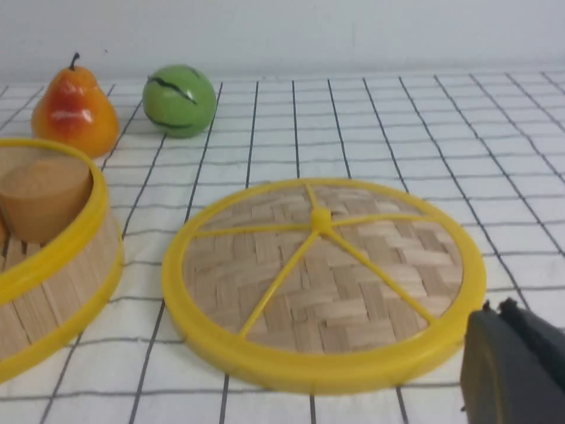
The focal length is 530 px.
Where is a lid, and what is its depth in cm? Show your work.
Location: (324, 282)
Edge pixels: (161, 280), (485, 292)
Apparent span = √((485 - 161)² + (292 - 280)²) = 324 px
Real span ≈ 21.2 cm
Depth = focal length × real span / apparent span = 530 × 21.2 / 324 = 34.7 cm
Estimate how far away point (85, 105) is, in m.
0.525
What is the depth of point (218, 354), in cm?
30.8
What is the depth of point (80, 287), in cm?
33.9
